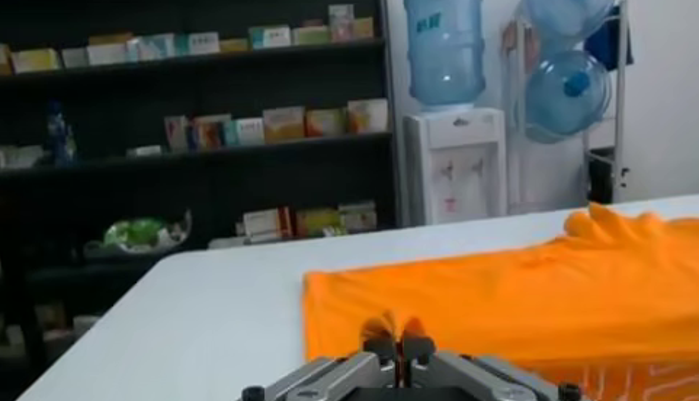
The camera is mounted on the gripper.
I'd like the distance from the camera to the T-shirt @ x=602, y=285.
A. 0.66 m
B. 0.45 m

B. 0.45 m

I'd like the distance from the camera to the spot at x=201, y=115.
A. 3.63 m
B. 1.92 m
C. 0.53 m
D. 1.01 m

B. 1.92 m

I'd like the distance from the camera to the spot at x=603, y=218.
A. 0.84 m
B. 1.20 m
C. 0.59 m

C. 0.59 m

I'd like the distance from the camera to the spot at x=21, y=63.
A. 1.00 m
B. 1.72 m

B. 1.72 m

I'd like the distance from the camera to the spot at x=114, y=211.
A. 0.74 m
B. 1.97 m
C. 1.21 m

B. 1.97 m

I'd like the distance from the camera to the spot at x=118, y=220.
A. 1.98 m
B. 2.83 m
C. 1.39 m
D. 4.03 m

A. 1.98 m

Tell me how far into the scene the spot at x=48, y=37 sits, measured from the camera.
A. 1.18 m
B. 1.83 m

B. 1.83 m

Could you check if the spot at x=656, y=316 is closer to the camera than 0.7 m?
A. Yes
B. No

A. Yes

